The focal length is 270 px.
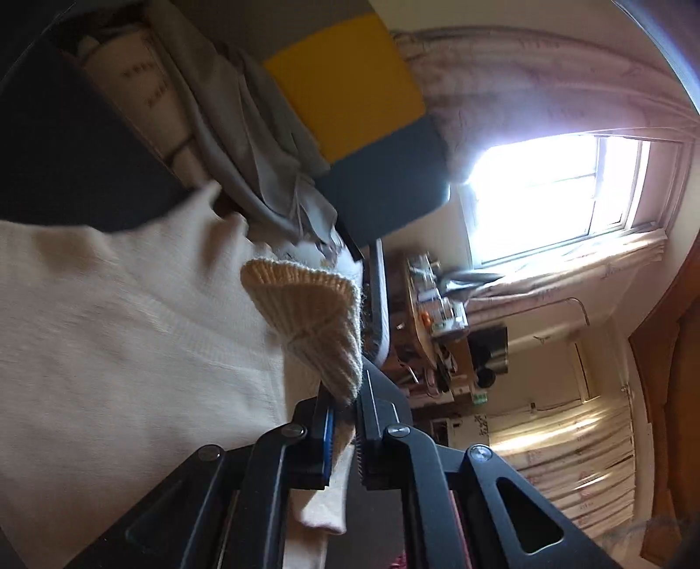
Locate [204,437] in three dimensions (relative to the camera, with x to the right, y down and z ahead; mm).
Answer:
(-123, 119, 191)

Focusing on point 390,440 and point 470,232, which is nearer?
point 390,440

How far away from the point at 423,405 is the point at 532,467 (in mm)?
1610

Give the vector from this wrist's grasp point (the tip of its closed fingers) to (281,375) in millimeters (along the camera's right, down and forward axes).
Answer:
(-78, 55, 186)

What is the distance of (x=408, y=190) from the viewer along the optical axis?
0.872 m

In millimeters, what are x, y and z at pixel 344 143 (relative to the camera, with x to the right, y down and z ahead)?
(-1, -467, 689)

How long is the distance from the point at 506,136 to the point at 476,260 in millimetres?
1036

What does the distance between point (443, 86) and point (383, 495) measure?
1187mm

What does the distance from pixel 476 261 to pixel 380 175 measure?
1115 mm

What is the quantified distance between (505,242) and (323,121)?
1.437m

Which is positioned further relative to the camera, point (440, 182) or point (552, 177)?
point (552, 177)

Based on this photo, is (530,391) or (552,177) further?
(530,391)

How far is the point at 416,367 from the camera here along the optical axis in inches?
61.68

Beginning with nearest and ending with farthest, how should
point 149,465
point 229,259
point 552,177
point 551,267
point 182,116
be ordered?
point 149,465 < point 229,259 < point 182,116 < point 552,177 < point 551,267

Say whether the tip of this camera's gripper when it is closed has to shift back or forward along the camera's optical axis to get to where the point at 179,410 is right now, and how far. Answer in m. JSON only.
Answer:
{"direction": "forward", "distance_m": 0.048}

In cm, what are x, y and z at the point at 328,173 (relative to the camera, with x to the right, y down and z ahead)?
(-5.0, -39.2, 75.1)

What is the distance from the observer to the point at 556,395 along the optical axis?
2.329 metres

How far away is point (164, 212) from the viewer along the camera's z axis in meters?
0.223

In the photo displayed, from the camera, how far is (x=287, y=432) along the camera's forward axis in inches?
2.89

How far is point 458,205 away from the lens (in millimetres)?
1228

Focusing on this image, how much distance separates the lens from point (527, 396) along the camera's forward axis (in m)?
2.516

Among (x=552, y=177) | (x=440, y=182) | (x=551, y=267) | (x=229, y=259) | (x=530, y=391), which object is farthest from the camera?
(x=530, y=391)

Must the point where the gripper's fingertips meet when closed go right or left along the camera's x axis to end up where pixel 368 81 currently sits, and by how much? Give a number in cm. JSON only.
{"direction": "right", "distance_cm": 6.6}

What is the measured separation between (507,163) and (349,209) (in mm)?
925

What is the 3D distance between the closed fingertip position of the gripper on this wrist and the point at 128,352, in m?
0.162

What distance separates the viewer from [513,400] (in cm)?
258.1

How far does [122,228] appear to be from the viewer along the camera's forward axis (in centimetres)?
17.5
